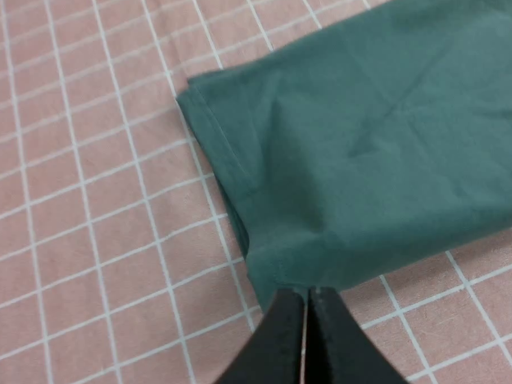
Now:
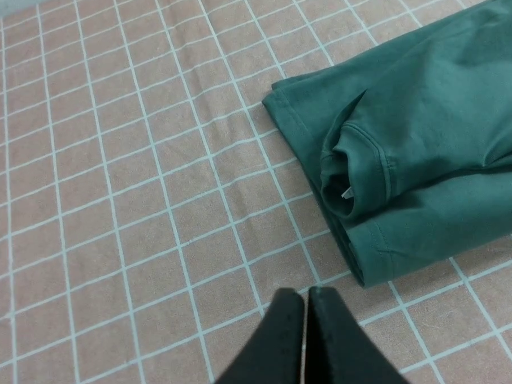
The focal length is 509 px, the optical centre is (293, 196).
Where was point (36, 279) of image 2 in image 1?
[3, 275]
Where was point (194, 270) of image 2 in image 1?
[175, 268]
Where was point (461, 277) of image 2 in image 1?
[462, 280]
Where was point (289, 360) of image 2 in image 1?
on the gripper
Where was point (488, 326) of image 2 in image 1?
[491, 334]
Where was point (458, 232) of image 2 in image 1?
[463, 236]
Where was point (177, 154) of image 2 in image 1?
[154, 137]
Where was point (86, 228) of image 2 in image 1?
[56, 219]
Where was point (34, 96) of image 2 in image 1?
out of view
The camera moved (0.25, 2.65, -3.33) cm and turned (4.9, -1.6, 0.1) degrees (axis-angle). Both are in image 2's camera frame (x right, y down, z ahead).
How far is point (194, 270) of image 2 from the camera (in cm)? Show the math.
Same point in image 1: (175, 268)
Lens distortion: small
Without the rotation = (175, 268) rotated by (-4.9, 1.6, -0.1) degrees = (188, 313)
Parallax in y = 313 − 270 = 43 px
Pixels from centre = 313 − 196 = 117 px
Depth = (focal length × move down − pixels from centre × move ahead) / parallax = (509 × 2.65 − 117 × (-3.33)) / 43 = (1348.85 − (-389.61)) / 43 = 1738.46 / 43 = 40.4 cm
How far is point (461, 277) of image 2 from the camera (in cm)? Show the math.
Same point in image 1: (462, 280)
Lens distortion: small
Without the rotation = (462, 280) rotated by (-4.9, 1.6, -0.1) degrees = (481, 326)
Parallax in y = 326 − 277 = 49 px
Pixels from centre = 326 − 196 = 130 px
Depth = (focal length × move down − pixels from centre × move ahead) / parallax = (509 × 2.65 − 130 × (-3.33)) / 49 = (1348.85 − (-432.9)) / 49 = 1781.75 / 49 = 36.4 cm
